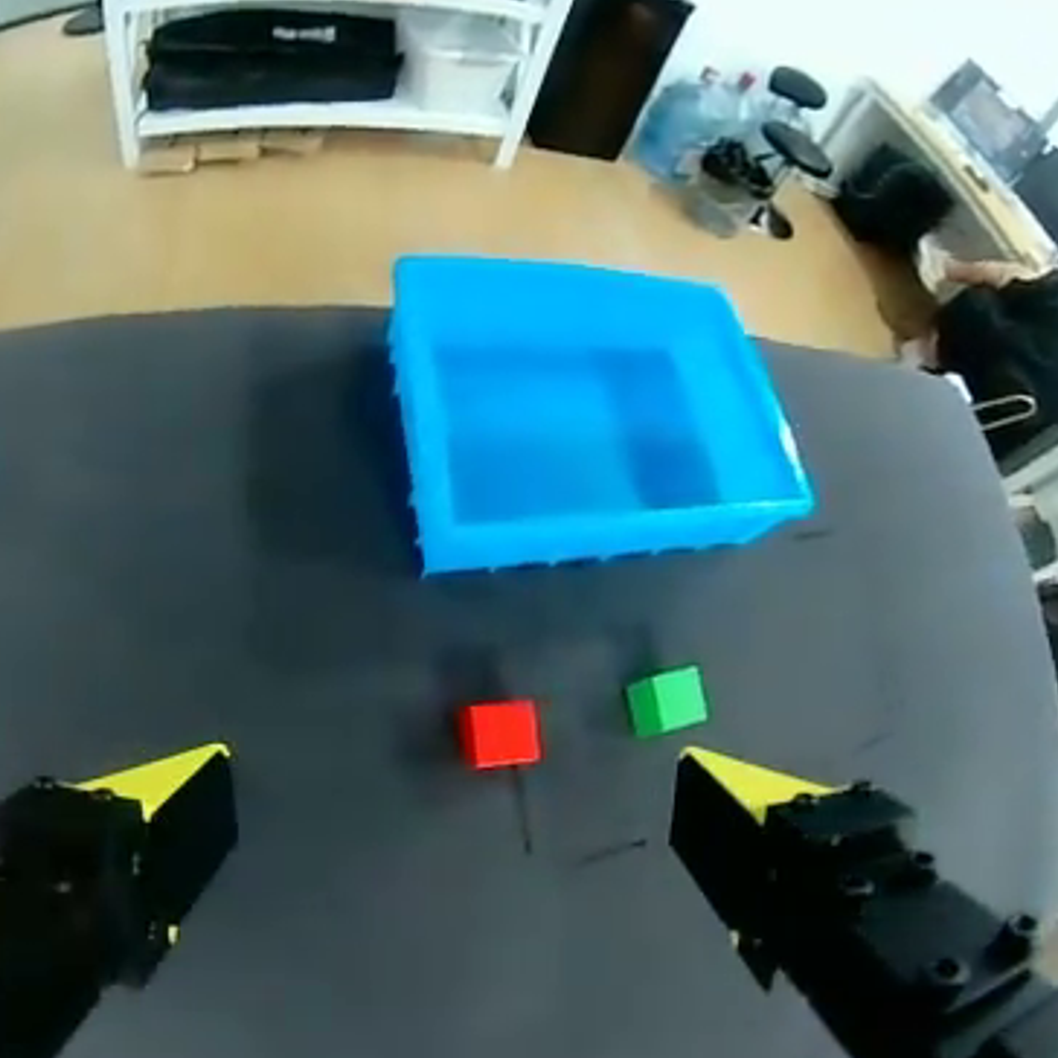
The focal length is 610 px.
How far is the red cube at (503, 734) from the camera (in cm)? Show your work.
Physical size ≈ 3.5 cm
Endpoints: (460, 739), (535, 731)
Size in the image = √((535 − 460)² + (739 − 731)²) = 75 px
Depth = focal length × physical size ÷ size in the image = 610 × 3.5 ÷ 75 = 28.5 cm
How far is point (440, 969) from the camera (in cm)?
24.3
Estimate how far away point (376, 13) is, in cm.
132.6
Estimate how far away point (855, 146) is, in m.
1.840
